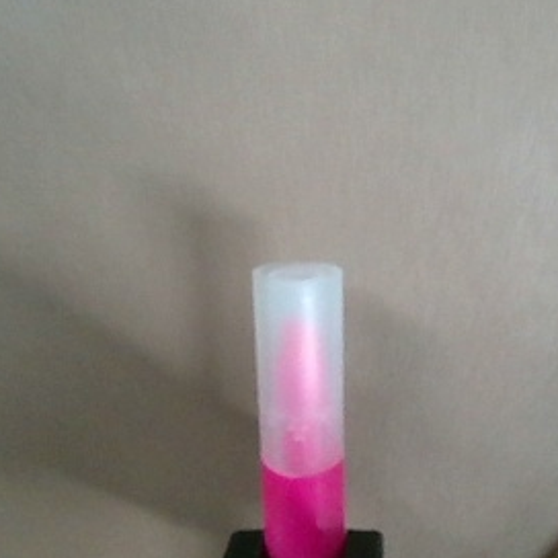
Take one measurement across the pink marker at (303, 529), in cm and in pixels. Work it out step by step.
Actual size ≈ 1.5 cm
Edge pixels: (263, 530), (345, 529)
Size in the image = √((345 − 263)² + (530 − 529)²) = 82 px
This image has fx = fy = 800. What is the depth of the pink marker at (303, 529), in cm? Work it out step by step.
Distance = focal length × actual size ÷ size in the image = 800 × 1.5 ÷ 82 = 14.6 cm
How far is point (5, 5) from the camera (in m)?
0.160
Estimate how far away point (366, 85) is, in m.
0.168
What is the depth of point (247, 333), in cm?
17.9
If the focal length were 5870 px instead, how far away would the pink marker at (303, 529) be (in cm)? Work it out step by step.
Distance = focal length × actual size ÷ size in the image = 5870 × 1.5 ÷ 82 = 107.4 cm
